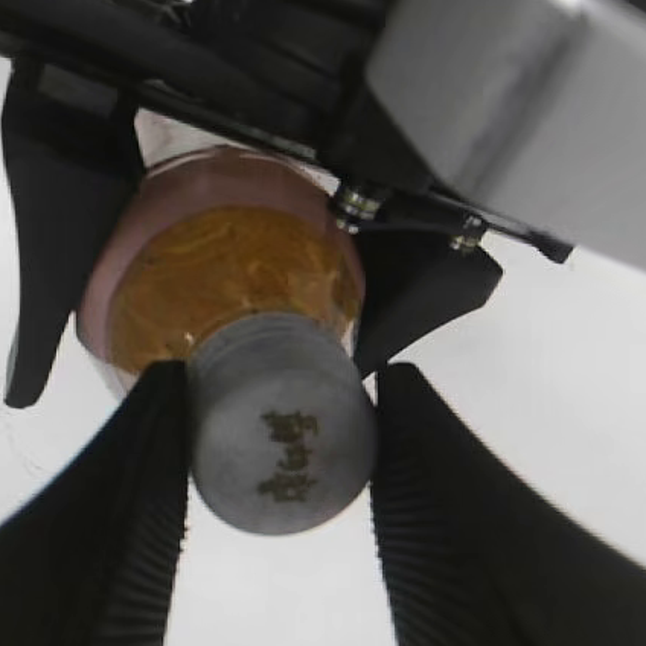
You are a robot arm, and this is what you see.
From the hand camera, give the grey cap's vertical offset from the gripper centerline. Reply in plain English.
Shift 13mm up to line up.
